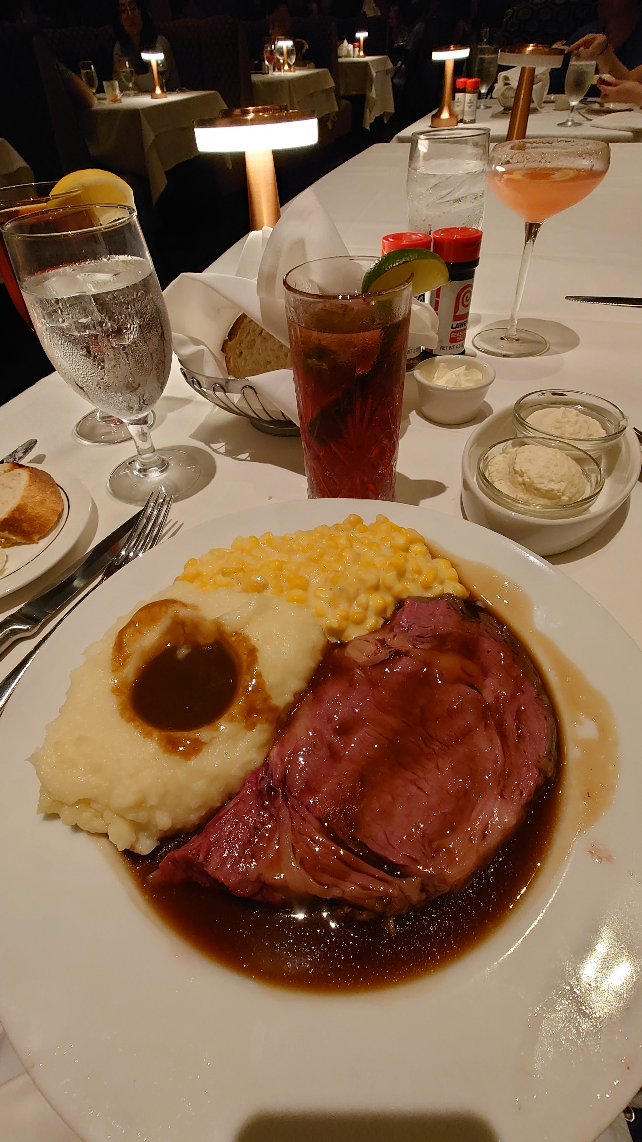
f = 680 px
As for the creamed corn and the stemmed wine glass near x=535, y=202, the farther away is the stemmed wine glass.
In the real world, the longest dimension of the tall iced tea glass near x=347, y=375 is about 128 millimetres.
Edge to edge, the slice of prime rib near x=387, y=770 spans 107 millimetres.
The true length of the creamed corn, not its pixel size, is 132 millimetres.
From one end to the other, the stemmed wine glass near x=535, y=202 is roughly 167 millimetres.
